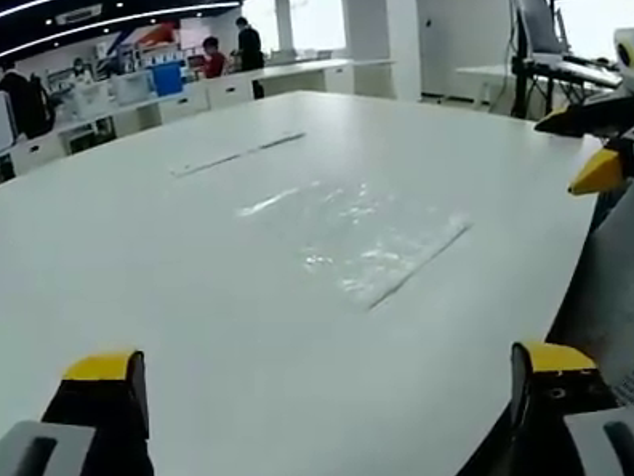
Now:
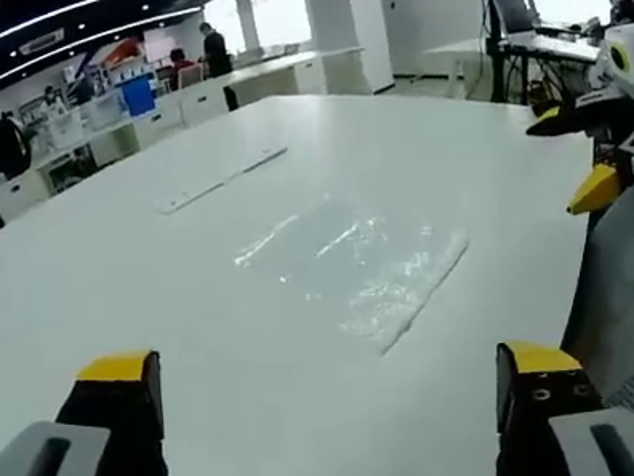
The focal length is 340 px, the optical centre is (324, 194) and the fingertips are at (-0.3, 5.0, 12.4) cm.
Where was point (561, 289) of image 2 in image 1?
[559, 270]
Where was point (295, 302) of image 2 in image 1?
[289, 260]
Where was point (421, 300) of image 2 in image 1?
[414, 267]
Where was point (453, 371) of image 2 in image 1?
[442, 333]
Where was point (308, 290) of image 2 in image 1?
[304, 251]
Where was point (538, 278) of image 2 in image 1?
[536, 259]
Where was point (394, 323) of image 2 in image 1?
[383, 285]
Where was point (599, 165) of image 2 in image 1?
[602, 150]
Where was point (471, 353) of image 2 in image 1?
[460, 316]
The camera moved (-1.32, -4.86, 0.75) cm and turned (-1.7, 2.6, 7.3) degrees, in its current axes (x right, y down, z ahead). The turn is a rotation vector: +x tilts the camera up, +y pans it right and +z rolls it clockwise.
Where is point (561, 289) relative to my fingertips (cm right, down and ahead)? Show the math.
Match in image 1: (559, 270)
Lens distortion: too large to triangulate
Depth: about 25.1 cm
Right of the camera: about 22.1 cm
Down from the camera: about 8.8 cm
From the fingertips = (right, down, depth) - fingertips = (22.1, 8.8, 25.1) - (-0.3, 5.0, 12.4) = (22.4, 3.8, 12.7) cm
If I closed now, would that point be between the fingertips? no
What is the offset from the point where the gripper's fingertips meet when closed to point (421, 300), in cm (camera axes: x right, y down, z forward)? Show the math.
Match in image 1: (414, 267)
Lens distortion: too large to triangulate
Depth: about 29.0 cm
Right of the camera: about 8.9 cm
Down from the camera: about 9.6 cm
From the fingertips = (right, down, depth) - fingertips = (8.9, 9.6, 29.0) - (-0.3, 5.0, 12.4) = (9.2, 4.6, 16.6) cm
If I closed now, would that point be between the fingertips? no
